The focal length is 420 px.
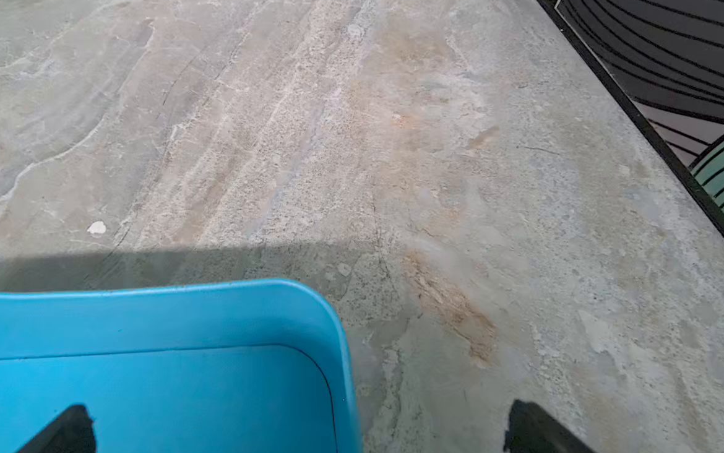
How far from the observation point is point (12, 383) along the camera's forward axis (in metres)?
0.145

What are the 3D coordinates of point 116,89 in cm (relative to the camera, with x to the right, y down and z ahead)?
(-15.7, -8.2, 24.1)

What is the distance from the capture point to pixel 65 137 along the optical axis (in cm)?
21.5

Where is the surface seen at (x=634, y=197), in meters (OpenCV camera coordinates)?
(0.142, -0.016, 0.247)

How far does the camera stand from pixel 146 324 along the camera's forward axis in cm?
13.8

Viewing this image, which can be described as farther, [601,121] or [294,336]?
[601,121]

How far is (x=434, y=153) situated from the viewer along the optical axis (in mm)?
246

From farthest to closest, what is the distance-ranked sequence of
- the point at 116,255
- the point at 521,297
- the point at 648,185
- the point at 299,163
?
1. the point at 648,185
2. the point at 299,163
3. the point at 521,297
4. the point at 116,255

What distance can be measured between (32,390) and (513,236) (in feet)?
0.713

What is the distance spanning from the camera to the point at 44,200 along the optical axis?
7.54 inches

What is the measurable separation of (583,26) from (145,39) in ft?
1.278

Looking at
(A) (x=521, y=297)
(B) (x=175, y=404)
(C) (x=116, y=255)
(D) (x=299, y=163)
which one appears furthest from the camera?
(D) (x=299, y=163)

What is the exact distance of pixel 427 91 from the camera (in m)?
0.275

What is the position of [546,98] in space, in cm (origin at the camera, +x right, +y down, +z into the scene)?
(11.6, -7.8, 28.6)

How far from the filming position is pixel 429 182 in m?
0.234

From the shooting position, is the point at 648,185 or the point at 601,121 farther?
the point at 601,121

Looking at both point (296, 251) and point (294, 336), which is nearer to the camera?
point (294, 336)

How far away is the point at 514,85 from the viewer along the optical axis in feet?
0.947

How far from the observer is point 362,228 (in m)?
0.212

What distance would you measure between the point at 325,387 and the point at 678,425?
0.133m

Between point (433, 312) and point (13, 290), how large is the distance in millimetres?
185

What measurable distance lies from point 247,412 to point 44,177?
159 mm

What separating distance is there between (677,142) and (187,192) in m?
0.351
